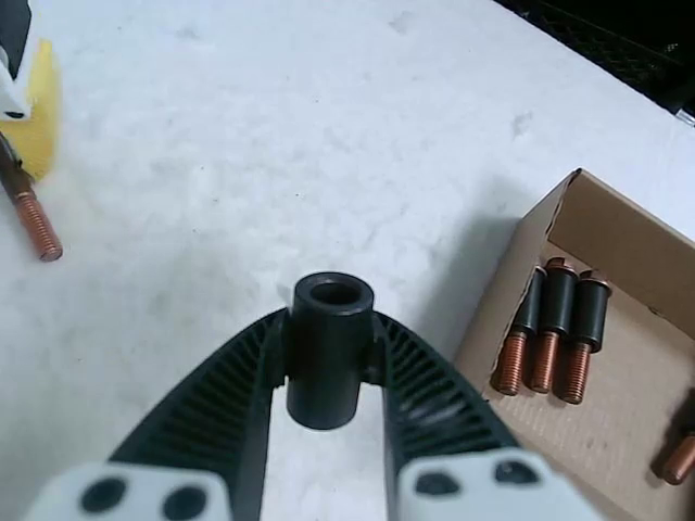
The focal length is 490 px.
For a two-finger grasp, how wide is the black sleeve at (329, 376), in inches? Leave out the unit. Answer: 1
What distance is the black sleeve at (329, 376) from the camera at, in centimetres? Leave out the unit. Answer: 13
